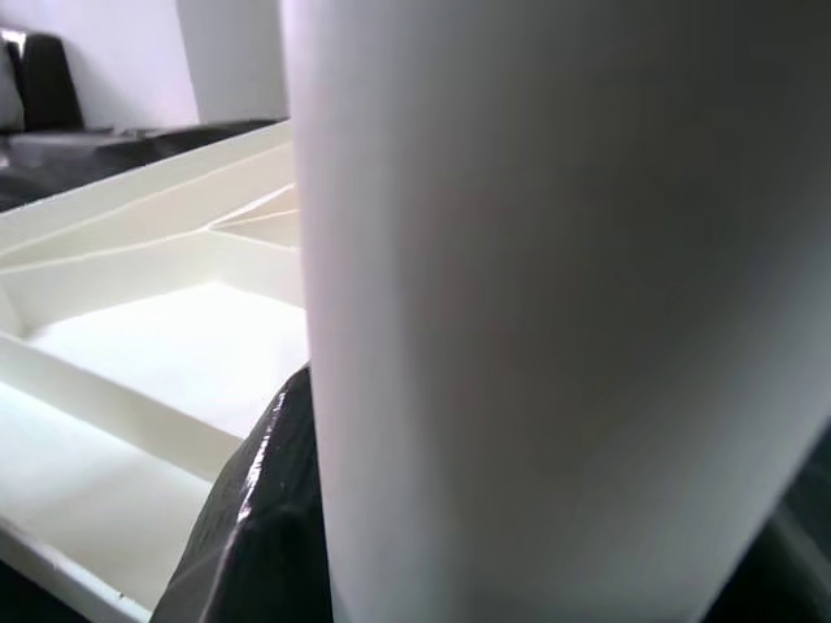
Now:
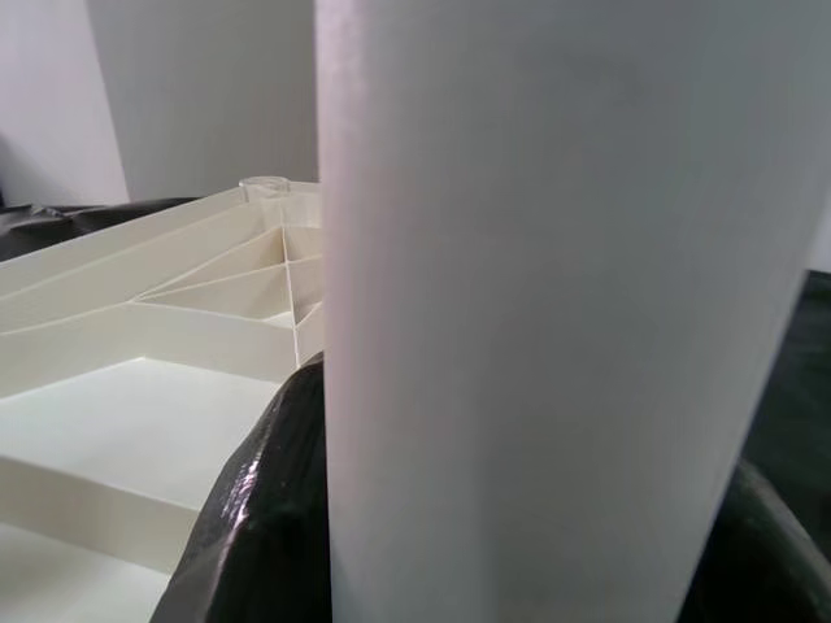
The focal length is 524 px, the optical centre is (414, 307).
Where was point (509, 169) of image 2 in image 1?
out of view
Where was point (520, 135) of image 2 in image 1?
out of view
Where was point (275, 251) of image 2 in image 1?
hidden
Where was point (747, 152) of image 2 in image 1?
out of view
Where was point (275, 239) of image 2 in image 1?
hidden
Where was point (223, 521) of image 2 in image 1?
on the gripper
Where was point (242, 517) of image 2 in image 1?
on the gripper
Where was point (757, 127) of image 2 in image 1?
out of view
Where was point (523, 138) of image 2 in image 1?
out of view
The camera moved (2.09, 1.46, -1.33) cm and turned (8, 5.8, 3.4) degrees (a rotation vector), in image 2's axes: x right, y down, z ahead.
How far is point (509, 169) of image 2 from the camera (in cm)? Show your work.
Same point in image 1: out of view, so can't triangulate
Estimated depth ≈ 4.5 cm
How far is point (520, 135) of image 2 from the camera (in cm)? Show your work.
Same point in image 1: out of view, so can't triangulate
Estimated depth ≈ 4.4 cm
